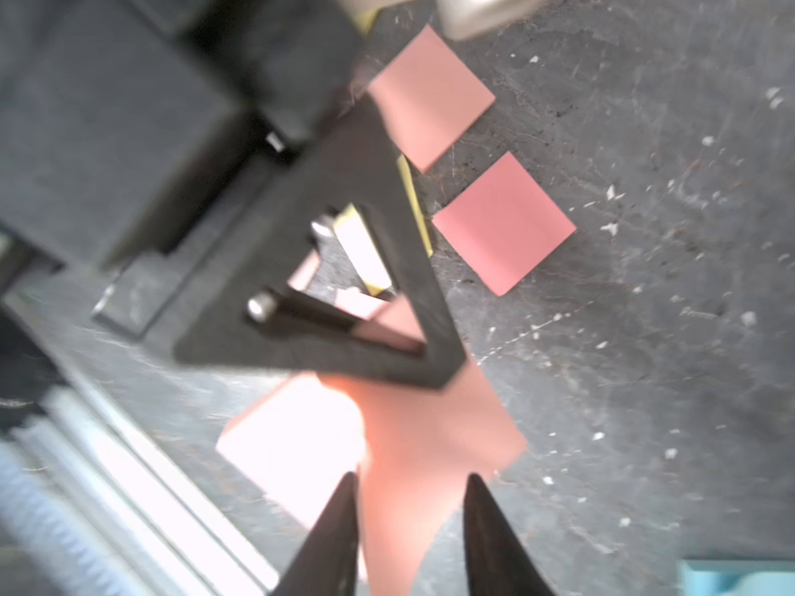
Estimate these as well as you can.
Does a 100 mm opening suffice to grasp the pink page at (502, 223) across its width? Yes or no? yes
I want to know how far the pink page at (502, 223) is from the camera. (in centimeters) 25.1 cm.
